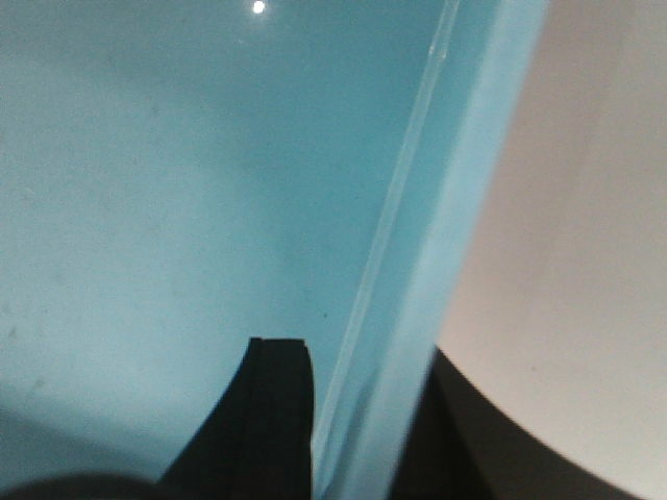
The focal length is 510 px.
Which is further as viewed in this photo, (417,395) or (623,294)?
(623,294)

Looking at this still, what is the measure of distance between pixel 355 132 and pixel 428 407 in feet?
0.353

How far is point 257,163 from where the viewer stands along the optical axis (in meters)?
0.175

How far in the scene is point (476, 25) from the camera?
0.164 m

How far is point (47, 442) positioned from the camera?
203 millimetres

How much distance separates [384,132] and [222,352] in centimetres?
9.5

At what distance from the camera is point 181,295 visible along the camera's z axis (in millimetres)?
181

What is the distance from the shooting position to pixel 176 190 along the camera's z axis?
179 millimetres

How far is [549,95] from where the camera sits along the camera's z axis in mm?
169

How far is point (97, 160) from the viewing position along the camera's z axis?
18.2 cm

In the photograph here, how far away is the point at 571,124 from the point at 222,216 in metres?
0.118

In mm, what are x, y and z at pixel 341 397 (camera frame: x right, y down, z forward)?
(4, 61, 192)

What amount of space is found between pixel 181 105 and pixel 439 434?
0.461 ft

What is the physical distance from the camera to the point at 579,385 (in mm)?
175

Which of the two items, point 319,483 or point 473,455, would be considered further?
point 319,483

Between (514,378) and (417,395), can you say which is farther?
(514,378)

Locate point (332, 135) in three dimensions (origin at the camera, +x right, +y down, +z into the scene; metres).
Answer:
(0.000, -0.033, 0.172)

